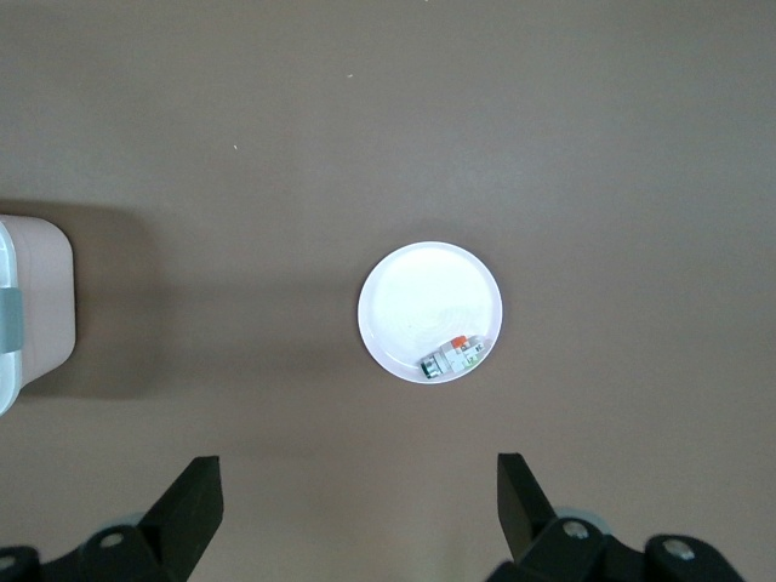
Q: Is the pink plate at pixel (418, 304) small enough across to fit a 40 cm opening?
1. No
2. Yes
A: 2
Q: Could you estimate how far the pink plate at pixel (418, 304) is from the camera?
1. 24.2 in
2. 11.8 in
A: 1
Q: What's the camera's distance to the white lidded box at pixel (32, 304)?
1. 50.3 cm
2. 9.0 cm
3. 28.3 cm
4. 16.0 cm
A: 1
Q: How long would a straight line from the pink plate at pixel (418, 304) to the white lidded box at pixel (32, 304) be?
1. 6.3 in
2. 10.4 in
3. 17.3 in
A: 3
